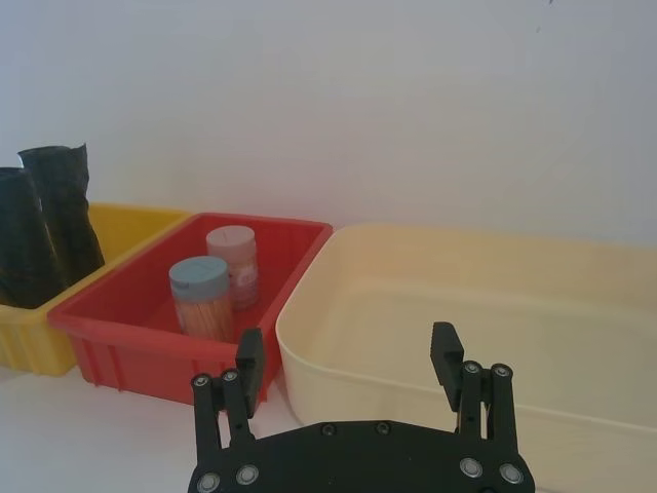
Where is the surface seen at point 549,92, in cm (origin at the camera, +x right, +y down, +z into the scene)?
(22.6, -15.8, 41.2)

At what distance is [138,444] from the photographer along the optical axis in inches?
11.66

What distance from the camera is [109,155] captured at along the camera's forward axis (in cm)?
62.5

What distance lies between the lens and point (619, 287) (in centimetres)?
40.4

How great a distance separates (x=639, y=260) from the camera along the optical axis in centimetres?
39.2

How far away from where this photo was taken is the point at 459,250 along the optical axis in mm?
445

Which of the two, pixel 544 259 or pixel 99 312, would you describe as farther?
pixel 544 259

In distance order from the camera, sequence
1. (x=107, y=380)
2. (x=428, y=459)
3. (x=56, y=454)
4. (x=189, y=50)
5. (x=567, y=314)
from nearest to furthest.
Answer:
1. (x=428, y=459)
2. (x=56, y=454)
3. (x=107, y=380)
4. (x=567, y=314)
5. (x=189, y=50)

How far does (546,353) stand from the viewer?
36.4cm

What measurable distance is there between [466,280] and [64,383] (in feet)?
1.321

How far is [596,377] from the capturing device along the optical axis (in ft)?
1.101

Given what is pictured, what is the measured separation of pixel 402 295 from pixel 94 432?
315mm

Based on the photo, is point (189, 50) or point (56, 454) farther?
point (189, 50)

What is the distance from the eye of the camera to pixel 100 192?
2.161 ft

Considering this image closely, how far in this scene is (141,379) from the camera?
1.071 ft

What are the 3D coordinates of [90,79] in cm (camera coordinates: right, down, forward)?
(-33.5, -23.4, 55.8)

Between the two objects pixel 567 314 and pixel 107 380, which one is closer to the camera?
pixel 107 380

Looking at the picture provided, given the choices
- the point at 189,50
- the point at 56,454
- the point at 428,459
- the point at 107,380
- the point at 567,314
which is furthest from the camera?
the point at 189,50

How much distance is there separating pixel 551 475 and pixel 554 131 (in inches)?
13.24

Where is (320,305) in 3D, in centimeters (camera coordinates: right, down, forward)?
(-1.0, 5.8, 40.0)

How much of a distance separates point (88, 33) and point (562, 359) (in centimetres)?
67.0

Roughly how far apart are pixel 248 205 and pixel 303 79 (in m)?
0.194

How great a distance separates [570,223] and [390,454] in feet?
1.463
